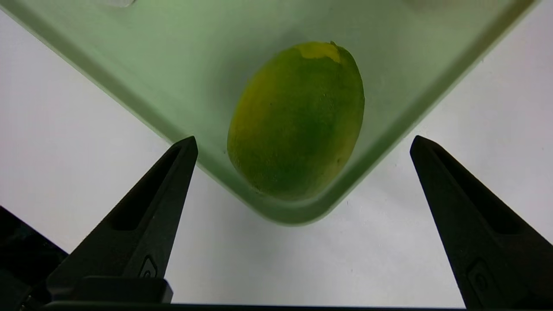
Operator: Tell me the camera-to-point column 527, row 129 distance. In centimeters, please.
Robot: ~17.8 cm.
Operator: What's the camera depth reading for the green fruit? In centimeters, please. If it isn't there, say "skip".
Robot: ~11.8 cm.
